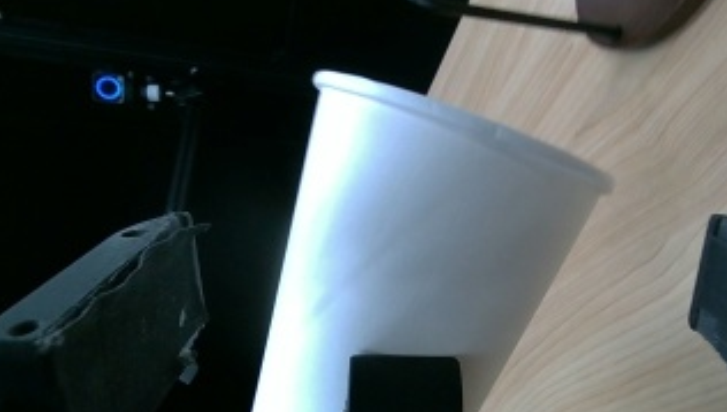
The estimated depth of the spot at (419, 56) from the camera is 1.504 m.
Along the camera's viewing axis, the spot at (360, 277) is 0.106 m out.
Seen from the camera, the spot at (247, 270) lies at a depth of 1.369 m.
